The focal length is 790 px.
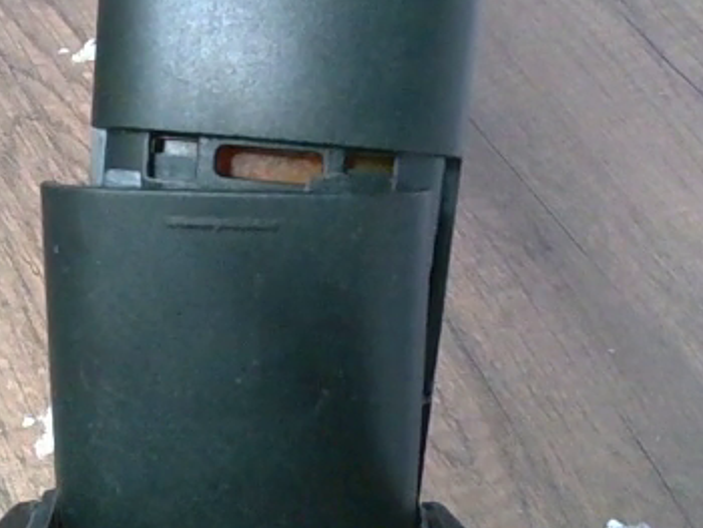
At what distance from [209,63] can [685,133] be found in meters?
0.377

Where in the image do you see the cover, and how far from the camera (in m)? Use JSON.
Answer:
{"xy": [238, 390], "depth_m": 0.077}

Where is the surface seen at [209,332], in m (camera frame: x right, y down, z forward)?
(-0.014, 0.007, 0.076)

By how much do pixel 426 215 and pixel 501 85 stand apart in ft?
1.042

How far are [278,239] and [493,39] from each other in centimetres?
35.1

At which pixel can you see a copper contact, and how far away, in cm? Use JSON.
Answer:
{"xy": [266, 163], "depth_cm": 8.0}

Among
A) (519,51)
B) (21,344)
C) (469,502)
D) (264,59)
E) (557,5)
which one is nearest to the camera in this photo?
(264,59)

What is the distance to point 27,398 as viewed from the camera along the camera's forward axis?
24.0cm

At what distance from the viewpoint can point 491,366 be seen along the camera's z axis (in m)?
0.302

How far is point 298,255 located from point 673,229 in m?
0.328

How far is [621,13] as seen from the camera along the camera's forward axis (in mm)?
443

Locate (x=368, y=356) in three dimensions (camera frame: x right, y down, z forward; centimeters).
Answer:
(0.2, 0.9, 8.0)

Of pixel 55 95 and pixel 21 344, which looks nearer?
pixel 21 344

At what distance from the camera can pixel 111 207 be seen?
2.95 inches

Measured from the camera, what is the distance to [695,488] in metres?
0.302

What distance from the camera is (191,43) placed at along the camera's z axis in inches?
2.98

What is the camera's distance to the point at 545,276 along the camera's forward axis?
13.05 inches

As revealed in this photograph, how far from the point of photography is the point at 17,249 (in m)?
0.264

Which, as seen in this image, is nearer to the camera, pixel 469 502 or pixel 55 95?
pixel 469 502
